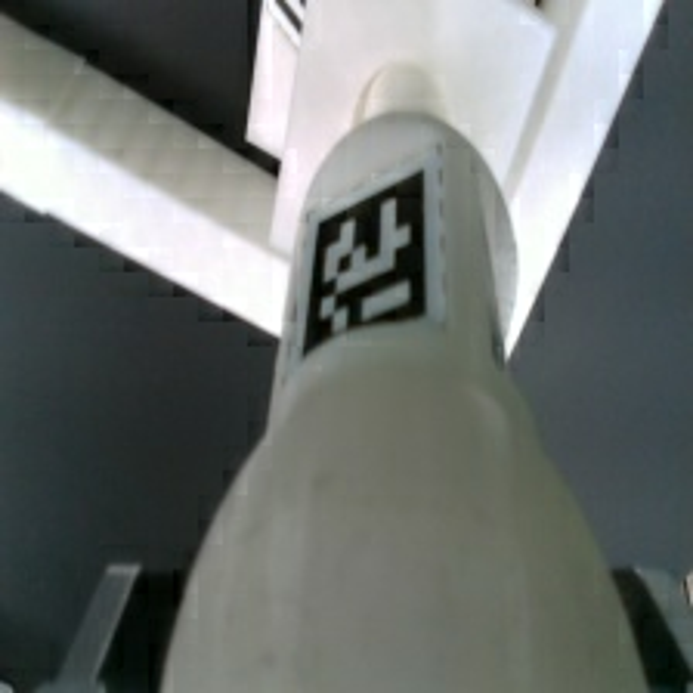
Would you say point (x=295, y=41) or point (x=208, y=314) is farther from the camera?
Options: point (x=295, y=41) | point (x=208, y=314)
point (x=208, y=314)
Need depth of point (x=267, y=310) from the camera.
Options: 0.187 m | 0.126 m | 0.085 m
0.187 m
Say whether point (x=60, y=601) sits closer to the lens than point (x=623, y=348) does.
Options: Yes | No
No
